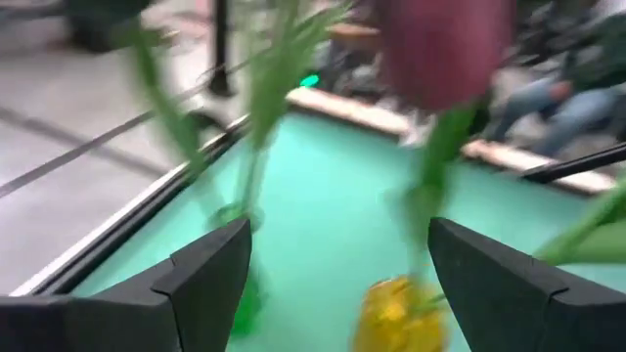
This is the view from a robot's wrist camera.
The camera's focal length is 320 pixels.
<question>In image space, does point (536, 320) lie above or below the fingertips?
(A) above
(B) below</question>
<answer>B</answer>
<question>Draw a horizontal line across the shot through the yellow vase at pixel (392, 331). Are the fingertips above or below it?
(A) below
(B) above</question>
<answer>B</answer>
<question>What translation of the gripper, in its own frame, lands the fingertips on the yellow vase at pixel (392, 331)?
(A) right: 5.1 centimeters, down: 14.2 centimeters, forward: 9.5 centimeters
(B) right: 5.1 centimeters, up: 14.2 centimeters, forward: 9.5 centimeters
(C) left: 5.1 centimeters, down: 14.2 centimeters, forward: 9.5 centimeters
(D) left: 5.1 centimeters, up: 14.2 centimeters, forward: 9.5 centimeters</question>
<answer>A</answer>
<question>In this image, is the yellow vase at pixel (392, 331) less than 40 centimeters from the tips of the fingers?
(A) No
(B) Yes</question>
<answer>B</answer>
